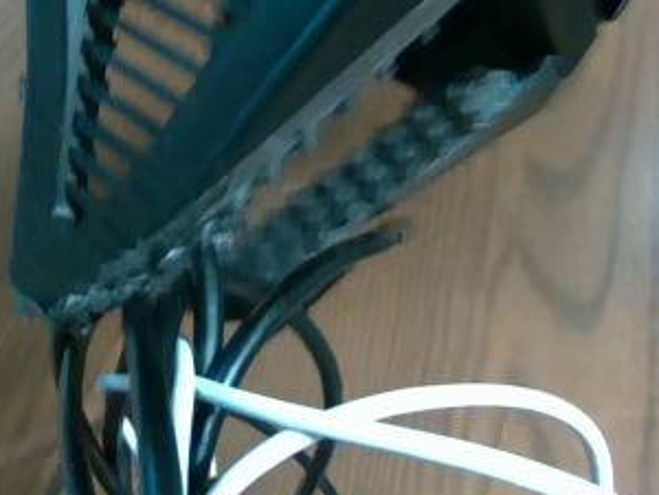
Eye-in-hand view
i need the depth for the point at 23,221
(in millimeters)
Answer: Roughly 101 millimeters from the viewpoint.
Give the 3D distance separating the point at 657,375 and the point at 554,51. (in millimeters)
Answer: It's about 305 millimeters.
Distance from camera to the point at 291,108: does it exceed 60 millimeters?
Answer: Yes
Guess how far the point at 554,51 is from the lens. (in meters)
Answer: Maybe 0.119 meters.
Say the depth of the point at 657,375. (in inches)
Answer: Its depth is about 15.0 inches.
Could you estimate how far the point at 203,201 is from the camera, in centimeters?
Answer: 8.8 centimeters.
